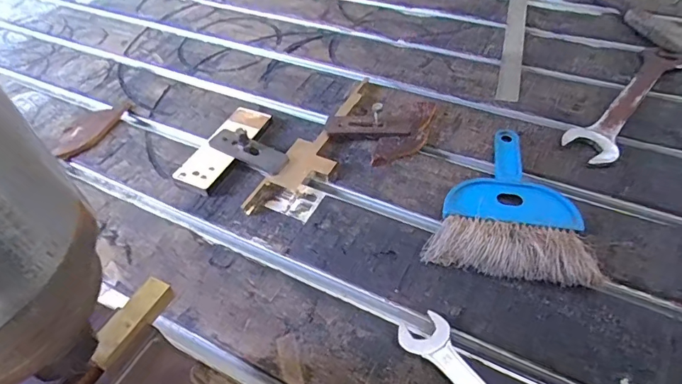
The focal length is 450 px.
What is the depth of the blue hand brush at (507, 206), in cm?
43.3
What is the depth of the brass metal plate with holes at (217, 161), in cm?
51.9
